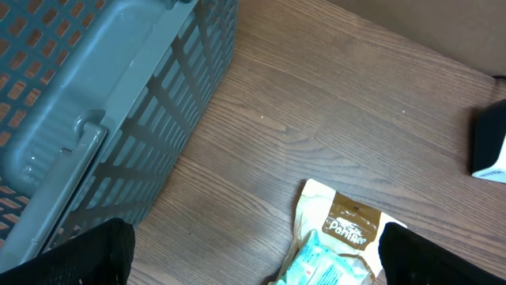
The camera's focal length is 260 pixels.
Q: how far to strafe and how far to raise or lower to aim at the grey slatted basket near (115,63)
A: 22.9 cm to the left, 0.4 cm up
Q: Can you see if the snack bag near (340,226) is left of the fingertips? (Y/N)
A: N
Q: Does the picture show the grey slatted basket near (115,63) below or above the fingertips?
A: above
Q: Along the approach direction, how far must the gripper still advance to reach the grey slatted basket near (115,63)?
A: 36.3 cm
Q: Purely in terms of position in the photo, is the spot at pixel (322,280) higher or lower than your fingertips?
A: lower
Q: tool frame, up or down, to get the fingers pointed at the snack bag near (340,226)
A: down
